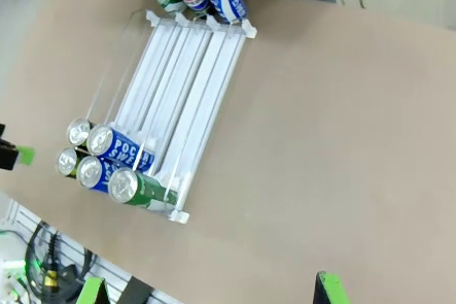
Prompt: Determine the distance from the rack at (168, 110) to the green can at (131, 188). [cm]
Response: 21.8

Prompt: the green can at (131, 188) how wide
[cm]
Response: 4.5

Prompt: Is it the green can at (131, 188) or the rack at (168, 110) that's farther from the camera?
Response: rack

